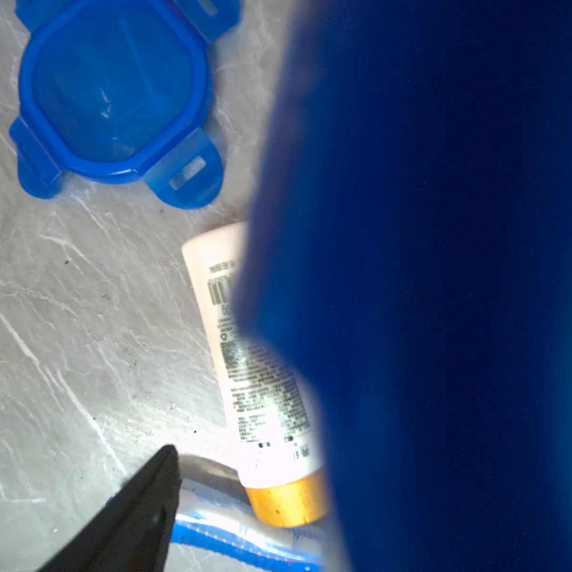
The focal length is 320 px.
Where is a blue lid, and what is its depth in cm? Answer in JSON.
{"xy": [116, 88], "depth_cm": 14.5}
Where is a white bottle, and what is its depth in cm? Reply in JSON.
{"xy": [265, 403], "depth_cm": 13.0}
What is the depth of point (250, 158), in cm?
15.3
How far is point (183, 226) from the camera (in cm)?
15.4
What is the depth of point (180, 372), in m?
0.16
